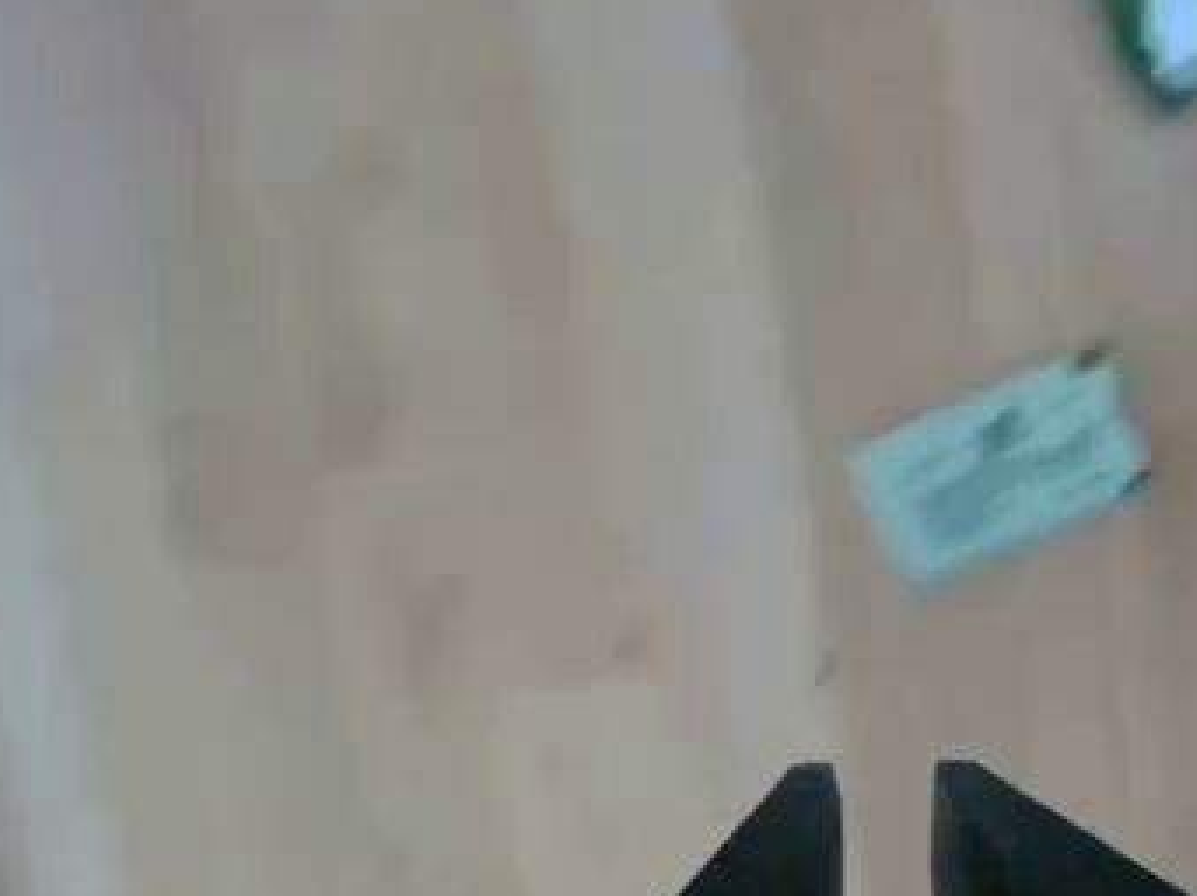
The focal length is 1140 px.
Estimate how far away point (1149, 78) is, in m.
0.230
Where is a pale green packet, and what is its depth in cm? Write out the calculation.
Position in the image: (1013, 463)
Opposite edges: (871, 524), (1122, 415)
Size in the image = √((1122 − 871)² + (524 − 415)²) = 274 px
Real size ≈ 5.9 cm
Distance from the camera = focal length × real size / size in the image = 1140 × 5.9 / 274 = 24.5 cm
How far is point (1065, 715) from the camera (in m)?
0.257
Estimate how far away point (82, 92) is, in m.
0.300
